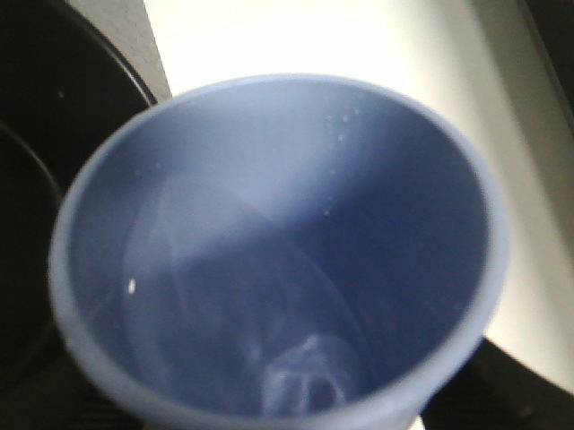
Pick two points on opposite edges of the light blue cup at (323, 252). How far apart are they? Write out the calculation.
True span ~ 10.0 cm
Edge pixels: (51, 252), (506, 252)
Apparent span = 506 - 51 = 455 px
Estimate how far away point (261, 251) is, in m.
0.132
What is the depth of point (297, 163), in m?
0.121
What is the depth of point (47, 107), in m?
0.223
